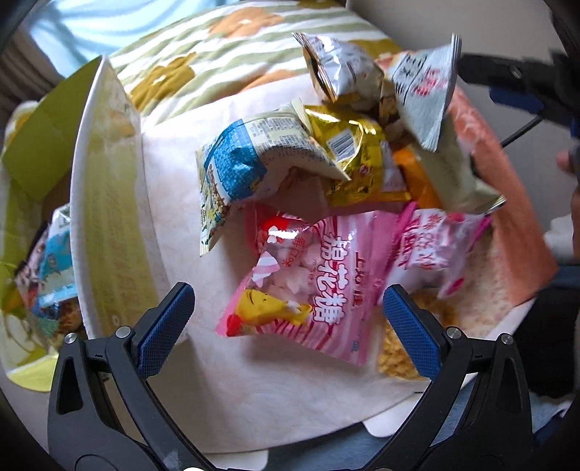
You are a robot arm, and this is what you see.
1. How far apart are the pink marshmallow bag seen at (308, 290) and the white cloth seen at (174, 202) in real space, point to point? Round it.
0.17 m
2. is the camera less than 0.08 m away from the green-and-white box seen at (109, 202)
No
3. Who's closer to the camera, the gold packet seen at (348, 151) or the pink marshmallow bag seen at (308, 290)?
The pink marshmallow bag
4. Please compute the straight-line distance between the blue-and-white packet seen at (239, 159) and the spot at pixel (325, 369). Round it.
0.19 m
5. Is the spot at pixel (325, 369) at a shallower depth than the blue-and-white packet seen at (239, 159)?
No
